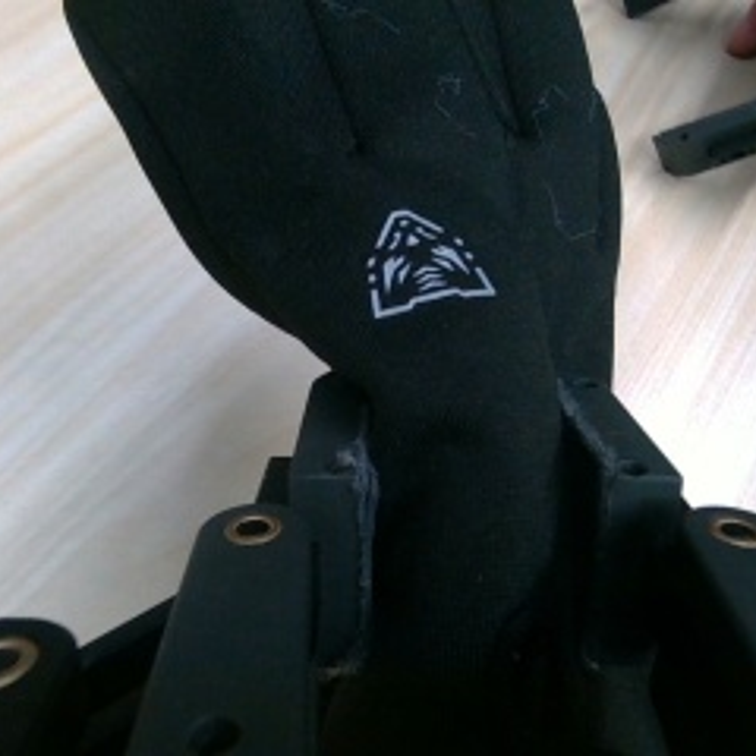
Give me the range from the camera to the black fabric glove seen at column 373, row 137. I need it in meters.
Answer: 0.09 m.
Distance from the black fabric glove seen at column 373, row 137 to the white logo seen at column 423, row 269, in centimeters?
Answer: 2 cm.
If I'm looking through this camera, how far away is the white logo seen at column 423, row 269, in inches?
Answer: 3 in.
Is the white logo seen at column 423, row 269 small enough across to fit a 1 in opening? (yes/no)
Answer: Yes.
